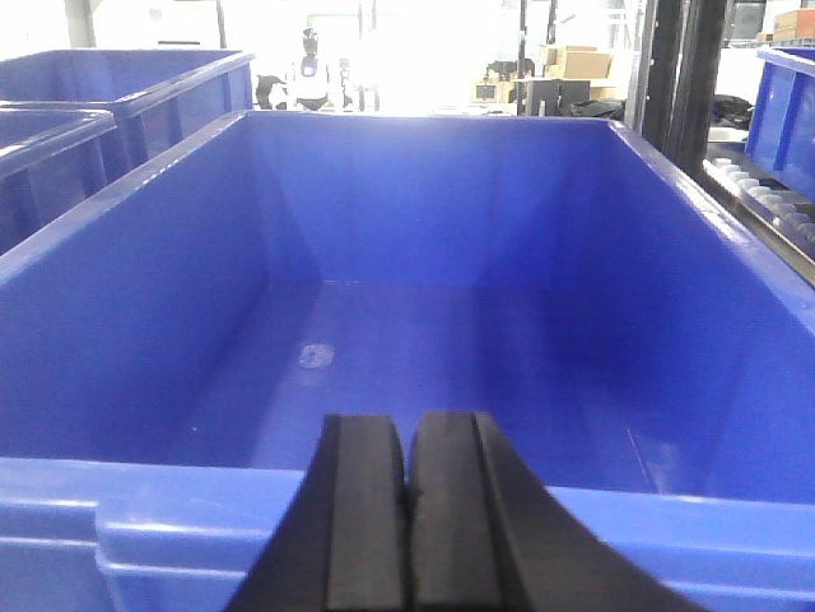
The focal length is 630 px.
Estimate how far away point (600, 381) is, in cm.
48.2
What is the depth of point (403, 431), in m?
0.43
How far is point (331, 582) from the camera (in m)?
0.07
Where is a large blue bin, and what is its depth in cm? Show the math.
Pixel: (782, 128)
Edges: (780, 49), (780, 179)
Apparent size = 179 - 49 = 130 px
True size ~ 17.9 cm
Distance from the camera = focal length * true size / apparent size = 630 * 17.9 / 130 = 86.7 cm
